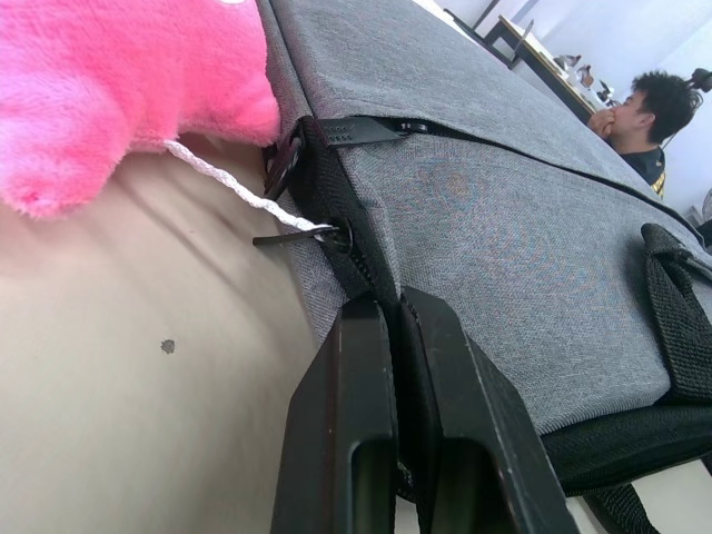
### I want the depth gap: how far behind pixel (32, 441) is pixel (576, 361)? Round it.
4 centimeters.

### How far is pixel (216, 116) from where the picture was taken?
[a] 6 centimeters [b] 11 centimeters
b

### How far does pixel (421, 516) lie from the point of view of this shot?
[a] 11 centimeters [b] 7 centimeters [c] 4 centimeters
b

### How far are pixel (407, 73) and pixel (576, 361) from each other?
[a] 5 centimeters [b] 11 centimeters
b

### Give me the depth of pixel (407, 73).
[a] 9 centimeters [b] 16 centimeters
b

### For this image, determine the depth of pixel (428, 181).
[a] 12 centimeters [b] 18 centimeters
a

